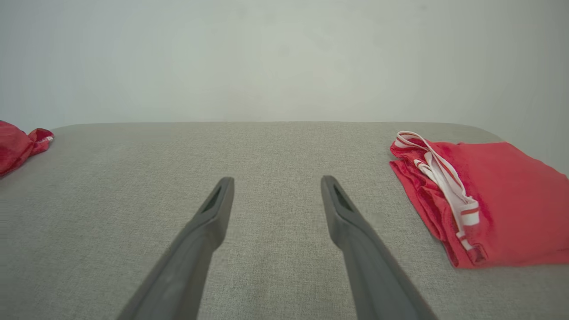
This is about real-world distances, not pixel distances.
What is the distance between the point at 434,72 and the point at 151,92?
2.548 feet

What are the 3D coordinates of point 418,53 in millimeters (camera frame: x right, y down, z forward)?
(324, -298, 516)

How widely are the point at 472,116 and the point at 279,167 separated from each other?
61.8 centimetres

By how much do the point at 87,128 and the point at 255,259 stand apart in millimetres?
537

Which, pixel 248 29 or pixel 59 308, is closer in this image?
pixel 59 308

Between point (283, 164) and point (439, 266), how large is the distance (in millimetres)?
205

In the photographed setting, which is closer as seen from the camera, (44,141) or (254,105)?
(44,141)

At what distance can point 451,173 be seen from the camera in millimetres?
235

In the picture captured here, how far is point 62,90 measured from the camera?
0.658 meters

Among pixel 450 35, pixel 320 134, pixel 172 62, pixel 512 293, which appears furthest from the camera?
pixel 172 62

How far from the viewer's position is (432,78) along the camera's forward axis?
54.3 centimetres

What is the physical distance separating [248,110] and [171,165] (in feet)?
1.226

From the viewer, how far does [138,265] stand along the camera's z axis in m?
0.200

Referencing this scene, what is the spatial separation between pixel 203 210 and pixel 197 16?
0.613m

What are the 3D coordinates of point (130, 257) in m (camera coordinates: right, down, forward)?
(-0.150, 0.078, 0.206)

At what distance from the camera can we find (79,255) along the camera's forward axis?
209 mm

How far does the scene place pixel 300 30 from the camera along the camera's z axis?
20.20 inches

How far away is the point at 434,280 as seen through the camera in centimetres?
17.7

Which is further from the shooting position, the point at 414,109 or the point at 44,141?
the point at 414,109

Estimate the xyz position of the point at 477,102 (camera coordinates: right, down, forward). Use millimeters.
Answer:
(514, -199, 563)

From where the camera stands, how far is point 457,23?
474 mm

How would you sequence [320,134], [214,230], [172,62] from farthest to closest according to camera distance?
[172,62], [320,134], [214,230]

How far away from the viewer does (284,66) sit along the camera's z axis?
0.562 m
